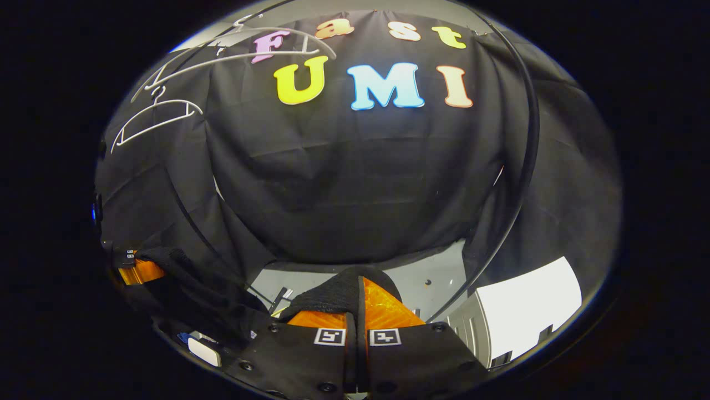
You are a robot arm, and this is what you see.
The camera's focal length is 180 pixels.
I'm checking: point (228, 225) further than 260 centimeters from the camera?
No

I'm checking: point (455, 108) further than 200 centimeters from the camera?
No

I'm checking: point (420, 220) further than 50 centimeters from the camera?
Yes

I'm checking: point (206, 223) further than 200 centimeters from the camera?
No

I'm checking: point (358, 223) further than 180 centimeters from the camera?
No

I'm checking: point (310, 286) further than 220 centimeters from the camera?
No

